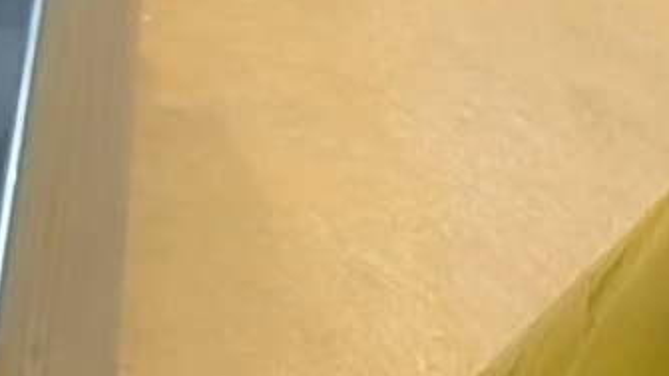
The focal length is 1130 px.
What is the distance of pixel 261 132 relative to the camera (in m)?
1.907

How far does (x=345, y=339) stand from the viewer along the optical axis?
1.678m

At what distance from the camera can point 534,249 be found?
1.805m

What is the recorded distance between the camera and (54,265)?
65.43 inches

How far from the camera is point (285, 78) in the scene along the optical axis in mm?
1993

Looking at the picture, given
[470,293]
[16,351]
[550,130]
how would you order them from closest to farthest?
[16,351]
[470,293]
[550,130]

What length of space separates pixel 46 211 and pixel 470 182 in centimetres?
69.3

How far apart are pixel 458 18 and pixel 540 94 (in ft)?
0.754

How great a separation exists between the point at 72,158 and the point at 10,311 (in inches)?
11.67

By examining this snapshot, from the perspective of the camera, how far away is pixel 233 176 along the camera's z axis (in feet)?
6.050

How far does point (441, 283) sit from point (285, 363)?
287 millimetres

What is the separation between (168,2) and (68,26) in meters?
0.201

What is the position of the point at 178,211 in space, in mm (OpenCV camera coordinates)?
(-246, 37, 1773)

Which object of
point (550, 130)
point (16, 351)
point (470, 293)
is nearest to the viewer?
point (16, 351)

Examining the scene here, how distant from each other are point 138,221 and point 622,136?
2.746ft

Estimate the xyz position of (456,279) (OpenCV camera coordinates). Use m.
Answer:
(0.188, 0.141, 1.761)

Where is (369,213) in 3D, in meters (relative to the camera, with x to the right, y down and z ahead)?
(0.056, 0.041, 1.835)

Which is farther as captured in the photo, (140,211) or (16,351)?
(140,211)

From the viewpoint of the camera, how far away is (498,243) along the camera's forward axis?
5.953 feet

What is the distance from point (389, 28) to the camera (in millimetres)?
2093

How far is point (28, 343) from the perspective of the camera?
1.592 metres

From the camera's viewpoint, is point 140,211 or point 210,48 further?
point 210,48

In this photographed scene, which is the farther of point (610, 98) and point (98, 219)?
point (610, 98)
